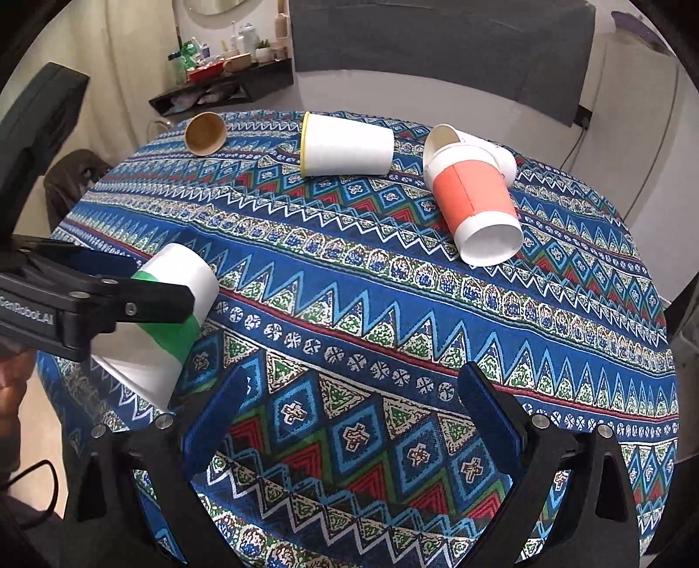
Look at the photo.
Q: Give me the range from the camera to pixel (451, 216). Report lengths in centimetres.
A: 19.1cm.
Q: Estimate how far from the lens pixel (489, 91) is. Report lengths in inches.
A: 26.7in.
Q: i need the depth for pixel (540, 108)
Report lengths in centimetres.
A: 62.9cm.
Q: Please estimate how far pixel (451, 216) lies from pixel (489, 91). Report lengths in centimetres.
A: 94.0cm.
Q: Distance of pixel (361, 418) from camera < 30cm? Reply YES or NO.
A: YES.
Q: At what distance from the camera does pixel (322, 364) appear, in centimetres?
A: 15.7cm.
